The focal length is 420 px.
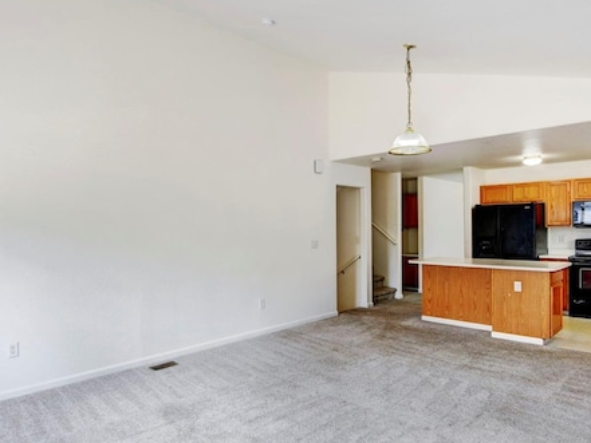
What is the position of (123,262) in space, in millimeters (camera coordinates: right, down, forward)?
(-1686, 408, 3920)

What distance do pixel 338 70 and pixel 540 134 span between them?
8.89ft

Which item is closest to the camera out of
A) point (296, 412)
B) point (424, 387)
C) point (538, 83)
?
point (296, 412)

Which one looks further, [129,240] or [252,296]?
[252,296]

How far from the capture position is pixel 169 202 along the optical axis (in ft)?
14.2

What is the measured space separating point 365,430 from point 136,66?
3.83m

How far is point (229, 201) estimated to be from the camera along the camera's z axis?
4932 millimetres

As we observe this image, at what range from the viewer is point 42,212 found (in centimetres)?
340

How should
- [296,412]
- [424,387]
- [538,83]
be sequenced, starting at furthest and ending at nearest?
[538,83], [424,387], [296,412]

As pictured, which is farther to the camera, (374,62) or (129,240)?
(374,62)

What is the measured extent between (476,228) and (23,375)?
6.95 metres

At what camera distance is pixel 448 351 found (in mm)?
4722

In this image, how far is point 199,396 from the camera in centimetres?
334

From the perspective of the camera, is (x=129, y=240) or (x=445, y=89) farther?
(x=445, y=89)

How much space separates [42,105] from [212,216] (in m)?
2.03

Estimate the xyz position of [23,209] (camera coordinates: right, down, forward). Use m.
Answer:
(-2.29, -0.10, 3.30)

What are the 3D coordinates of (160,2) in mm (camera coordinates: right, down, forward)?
(-1417, -2279, 4252)

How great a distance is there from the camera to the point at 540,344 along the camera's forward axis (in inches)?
197

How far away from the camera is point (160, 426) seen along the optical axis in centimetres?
282

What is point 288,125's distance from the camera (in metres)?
5.73

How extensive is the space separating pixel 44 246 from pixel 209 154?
202 cm

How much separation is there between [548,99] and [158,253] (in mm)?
4310

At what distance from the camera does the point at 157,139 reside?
422 centimetres
